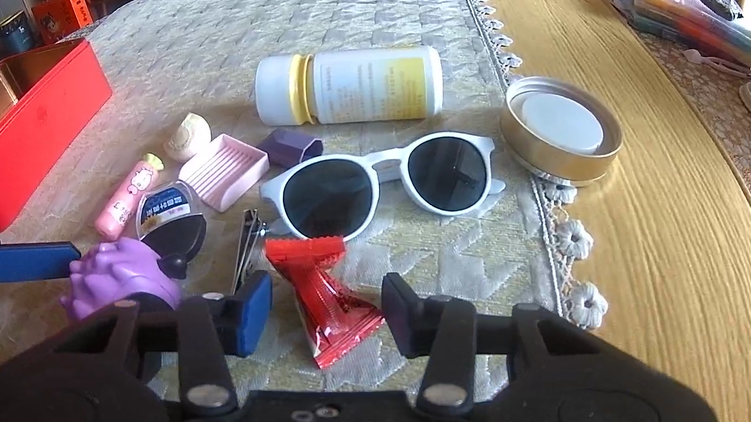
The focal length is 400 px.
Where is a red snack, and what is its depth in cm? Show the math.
Location: (338, 318)
Endpoints: (303, 240), (353, 347)
Apparent size = √((353 − 303)² + (347 − 240)²) = 118 px
Actual size ≈ 4.8 cm
Distance = focal length × actual size / apparent size = 400 × 4.8 / 118 = 16.3 cm
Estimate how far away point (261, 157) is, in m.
0.232
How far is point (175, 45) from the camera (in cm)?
39.3
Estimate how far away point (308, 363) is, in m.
0.152
